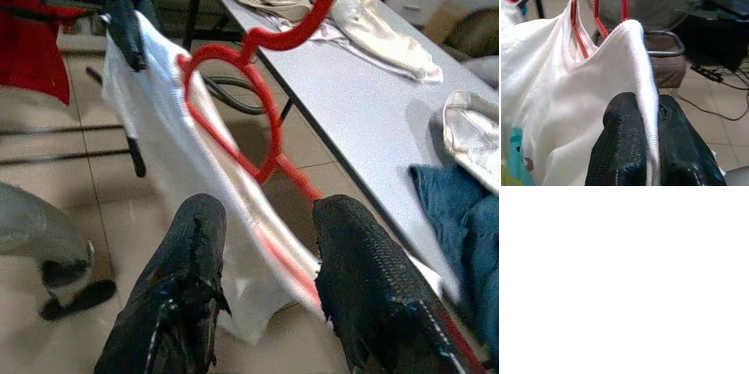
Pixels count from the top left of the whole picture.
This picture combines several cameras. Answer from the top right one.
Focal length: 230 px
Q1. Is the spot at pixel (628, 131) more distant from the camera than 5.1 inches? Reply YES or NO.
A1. NO

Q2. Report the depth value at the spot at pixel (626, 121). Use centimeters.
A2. Estimated at 6.8 centimeters.

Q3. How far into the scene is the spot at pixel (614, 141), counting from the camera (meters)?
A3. It's roughly 0.062 meters from the lens.

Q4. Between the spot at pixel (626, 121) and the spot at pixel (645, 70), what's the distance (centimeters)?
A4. About 2.1 centimeters apart.

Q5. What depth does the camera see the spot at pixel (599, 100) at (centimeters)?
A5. It's about 12.1 centimeters away.

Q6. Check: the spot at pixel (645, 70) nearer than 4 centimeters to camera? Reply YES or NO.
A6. NO

